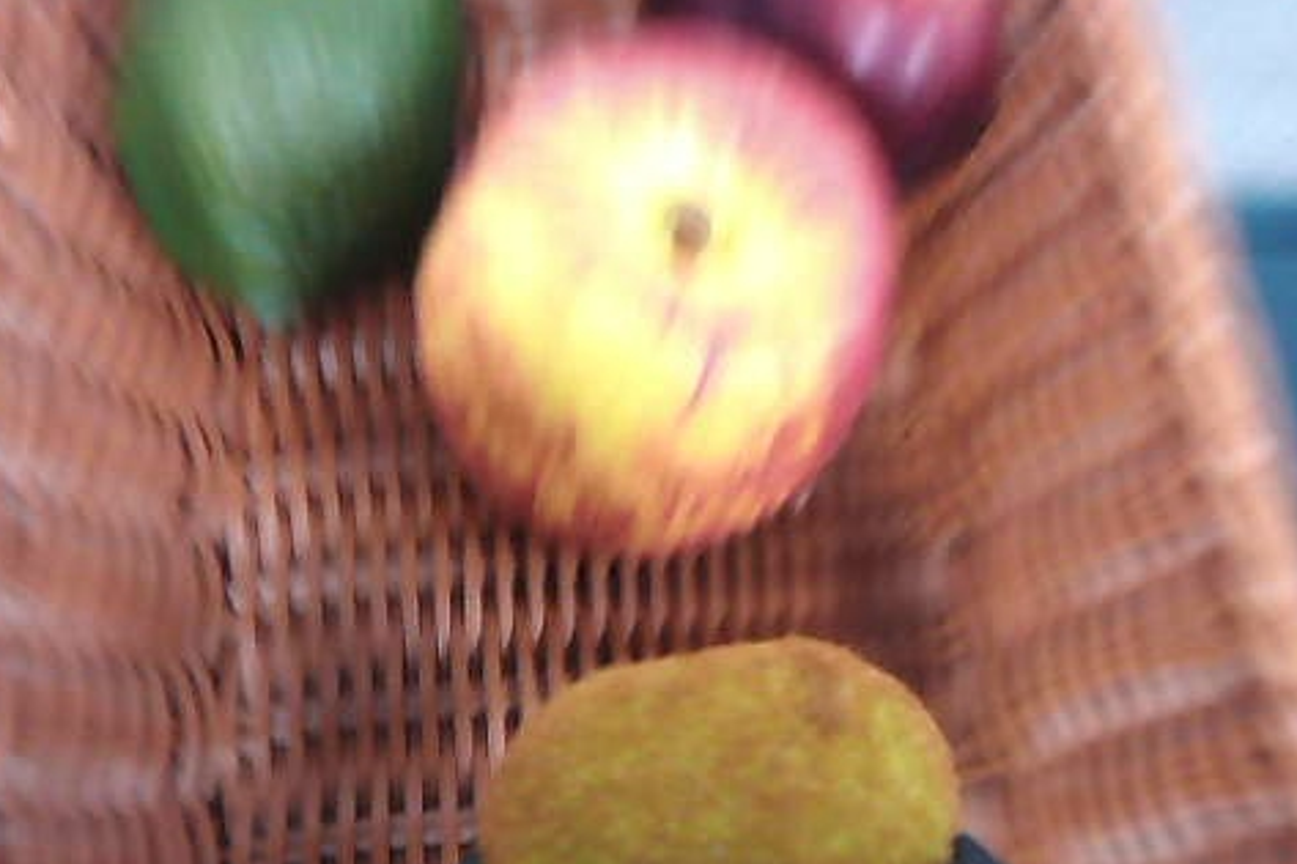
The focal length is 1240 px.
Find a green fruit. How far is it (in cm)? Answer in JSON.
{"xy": [289, 58], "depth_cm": 18.9}
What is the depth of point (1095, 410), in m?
0.206
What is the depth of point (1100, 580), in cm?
20.3
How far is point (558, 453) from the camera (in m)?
0.175
